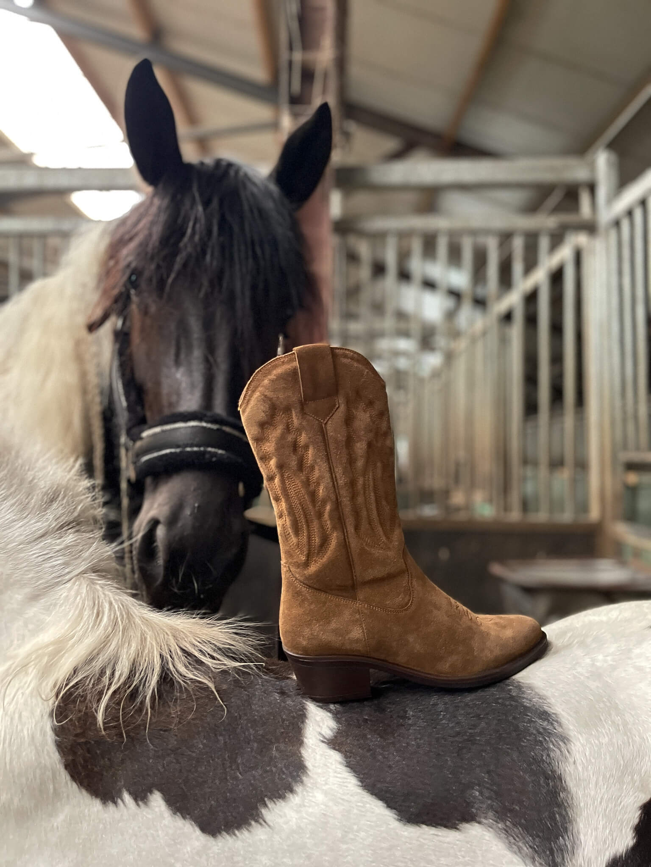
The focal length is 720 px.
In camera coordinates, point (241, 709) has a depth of 741 millimeters.
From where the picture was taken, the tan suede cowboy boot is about 749 millimeters away.
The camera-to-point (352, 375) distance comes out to 753 millimeters.
